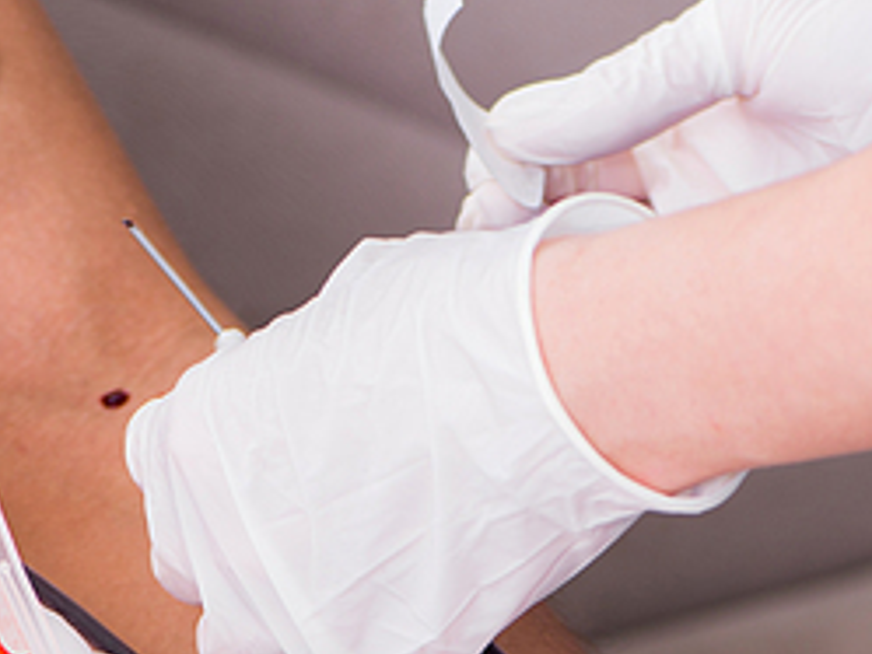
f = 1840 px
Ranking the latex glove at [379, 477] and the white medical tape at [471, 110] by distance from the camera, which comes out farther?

the white medical tape

